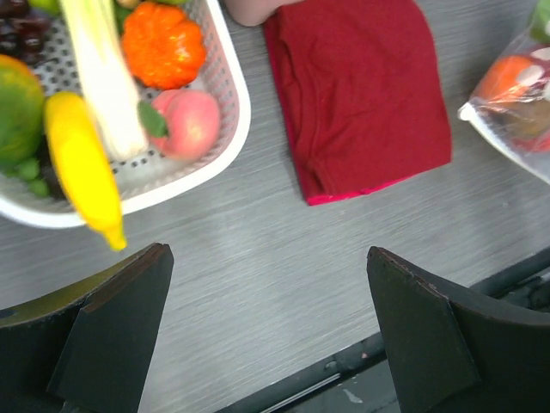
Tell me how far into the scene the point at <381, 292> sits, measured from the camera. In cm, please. About 12.9cm.
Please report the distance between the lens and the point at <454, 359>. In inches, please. Roughly 3.1in from the viewpoint.
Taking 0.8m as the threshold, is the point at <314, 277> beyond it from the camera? nope
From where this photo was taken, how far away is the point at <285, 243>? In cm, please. 42.4cm, roughly.
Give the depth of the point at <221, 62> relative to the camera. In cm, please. Its depth is about 32.5cm.
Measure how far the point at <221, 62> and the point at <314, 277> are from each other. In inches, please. Around 10.8in.
